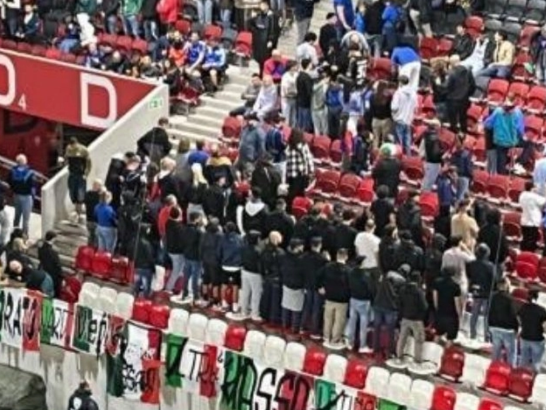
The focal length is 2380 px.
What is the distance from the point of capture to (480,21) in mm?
38270

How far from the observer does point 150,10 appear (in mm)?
40649

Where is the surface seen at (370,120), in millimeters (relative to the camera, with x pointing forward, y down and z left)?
(35507, -1261, -1456)

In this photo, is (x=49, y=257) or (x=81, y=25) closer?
(x=49, y=257)

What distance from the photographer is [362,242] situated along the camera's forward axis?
103ft

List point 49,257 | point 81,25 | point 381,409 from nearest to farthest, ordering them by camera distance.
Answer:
point 381,409
point 49,257
point 81,25

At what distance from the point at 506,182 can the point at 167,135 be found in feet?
21.1

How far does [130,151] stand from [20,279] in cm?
479

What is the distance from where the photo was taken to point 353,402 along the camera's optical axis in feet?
93.9

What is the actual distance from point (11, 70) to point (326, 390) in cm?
1555

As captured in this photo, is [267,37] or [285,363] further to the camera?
[267,37]

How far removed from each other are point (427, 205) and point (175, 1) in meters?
8.71

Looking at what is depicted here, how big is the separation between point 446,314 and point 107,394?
4.89 metres

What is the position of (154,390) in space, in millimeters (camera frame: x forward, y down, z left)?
(31318, 2431, 1557)

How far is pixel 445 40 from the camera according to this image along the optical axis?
38161 mm

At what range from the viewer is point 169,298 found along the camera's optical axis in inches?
1322

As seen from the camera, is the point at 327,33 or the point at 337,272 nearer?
the point at 337,272

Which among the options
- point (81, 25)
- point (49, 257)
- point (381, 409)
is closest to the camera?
point (381, 409)

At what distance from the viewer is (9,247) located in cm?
3359

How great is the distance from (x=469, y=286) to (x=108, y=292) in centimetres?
569

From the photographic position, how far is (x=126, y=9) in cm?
4091

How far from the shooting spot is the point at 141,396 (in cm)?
3146

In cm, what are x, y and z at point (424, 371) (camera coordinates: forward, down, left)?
(3045, 212, -194)
